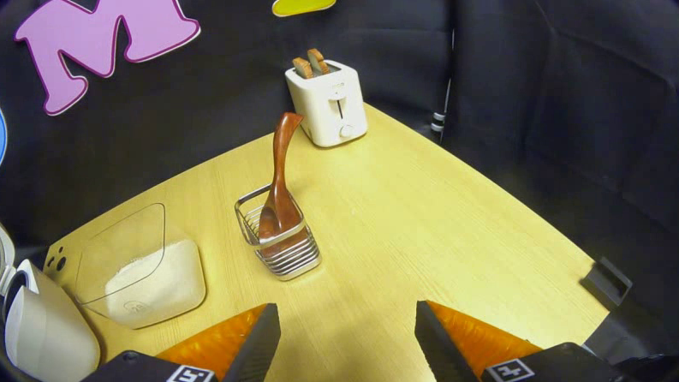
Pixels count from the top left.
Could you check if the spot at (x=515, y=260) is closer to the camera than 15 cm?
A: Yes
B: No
B
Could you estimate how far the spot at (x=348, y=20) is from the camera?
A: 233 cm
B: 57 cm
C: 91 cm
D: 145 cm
B
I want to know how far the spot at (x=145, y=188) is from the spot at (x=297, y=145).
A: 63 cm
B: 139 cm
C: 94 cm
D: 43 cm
D
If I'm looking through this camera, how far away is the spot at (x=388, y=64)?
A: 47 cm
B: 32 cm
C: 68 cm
C
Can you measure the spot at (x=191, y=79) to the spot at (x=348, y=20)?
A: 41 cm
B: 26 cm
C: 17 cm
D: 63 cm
A
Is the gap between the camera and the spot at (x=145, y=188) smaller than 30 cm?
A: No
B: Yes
A
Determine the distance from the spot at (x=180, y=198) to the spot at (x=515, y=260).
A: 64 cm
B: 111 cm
A
